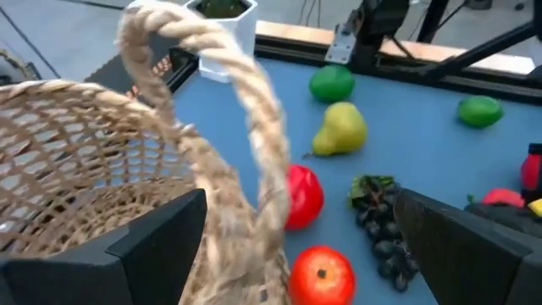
### my fingertips and the red round fruit @ (323,276): how far apart?
[A] 86.7 cm
[B] 180.3 cm
[C] 41.7 cm
[D] 20.1 cm
[D]

### Sideways adjustment for the basket @ (95,185)?
[A] 26.3 cm to the left
[B] 26.3 cm to the right
[A]

### How much distance separates the camera from the basket @ (95,185)?
[A] 38.5 cm
[B] 19.0 cm
[A]

